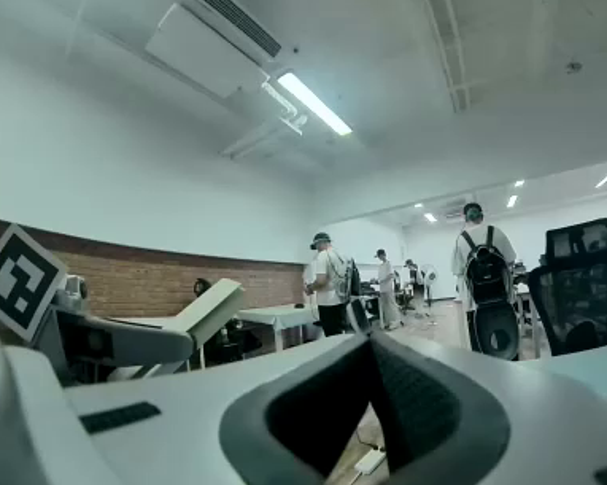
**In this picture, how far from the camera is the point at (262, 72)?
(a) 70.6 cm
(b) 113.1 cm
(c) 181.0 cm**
(c) 181.0 cm

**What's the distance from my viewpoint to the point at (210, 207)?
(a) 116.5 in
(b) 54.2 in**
(a) 116.5 in

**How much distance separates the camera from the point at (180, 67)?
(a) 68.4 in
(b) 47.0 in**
(a) 68.4 in

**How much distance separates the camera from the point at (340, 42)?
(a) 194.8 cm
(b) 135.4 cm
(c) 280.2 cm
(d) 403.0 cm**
(a) 194.8 cm

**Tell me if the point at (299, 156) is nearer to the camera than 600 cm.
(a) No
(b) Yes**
(b) Yes

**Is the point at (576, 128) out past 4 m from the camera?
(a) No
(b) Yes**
(a) No

